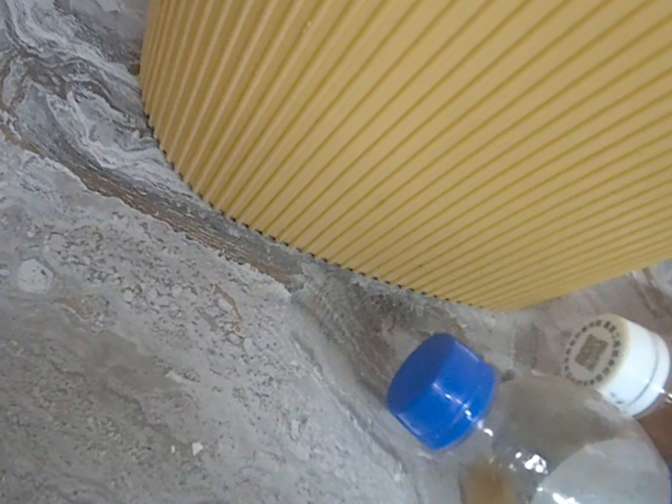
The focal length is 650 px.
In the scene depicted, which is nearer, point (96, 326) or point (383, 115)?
point (383, 115)

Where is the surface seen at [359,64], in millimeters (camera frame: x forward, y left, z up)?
(152, -4, 39)

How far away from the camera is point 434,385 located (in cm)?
19.4

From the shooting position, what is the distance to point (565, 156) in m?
0.169

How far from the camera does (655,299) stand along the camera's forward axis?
322mm

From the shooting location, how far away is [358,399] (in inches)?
9.04

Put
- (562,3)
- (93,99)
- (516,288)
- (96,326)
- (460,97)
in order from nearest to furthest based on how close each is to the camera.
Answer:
(562,3) < (460,97) < (96,326) < (93,99) < (516,288)

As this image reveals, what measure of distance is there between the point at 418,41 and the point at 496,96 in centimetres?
2.2

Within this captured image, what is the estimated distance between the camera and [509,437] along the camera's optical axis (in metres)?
0.194

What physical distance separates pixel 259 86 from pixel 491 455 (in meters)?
0.118

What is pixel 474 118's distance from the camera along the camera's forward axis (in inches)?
6.38

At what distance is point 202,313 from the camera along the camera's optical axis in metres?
0.213

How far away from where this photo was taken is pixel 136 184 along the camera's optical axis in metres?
0.217

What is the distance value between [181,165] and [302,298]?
2.39 inches

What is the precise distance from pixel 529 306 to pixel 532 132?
13.4cm

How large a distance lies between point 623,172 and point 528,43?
0.052 metres

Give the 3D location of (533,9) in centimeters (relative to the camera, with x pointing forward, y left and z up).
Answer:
(13.1, -3.5, 4.2)

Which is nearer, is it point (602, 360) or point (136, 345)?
point (136, 345)

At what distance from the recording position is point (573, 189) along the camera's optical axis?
182mm

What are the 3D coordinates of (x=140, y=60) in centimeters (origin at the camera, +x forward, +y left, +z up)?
(23.5, 7.2, 6.5)

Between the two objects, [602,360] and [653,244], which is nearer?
[653,244]

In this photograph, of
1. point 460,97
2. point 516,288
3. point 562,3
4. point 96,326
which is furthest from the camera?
point 516,288

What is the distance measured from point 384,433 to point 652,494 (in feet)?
0.261
